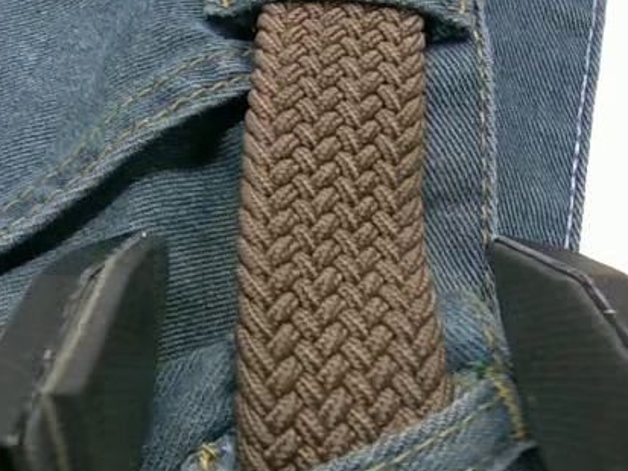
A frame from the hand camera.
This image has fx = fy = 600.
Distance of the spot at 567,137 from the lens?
4.9 inches
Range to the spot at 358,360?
3.3 inches
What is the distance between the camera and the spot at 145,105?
4.2 inches
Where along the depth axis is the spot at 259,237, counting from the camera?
3.6 inches
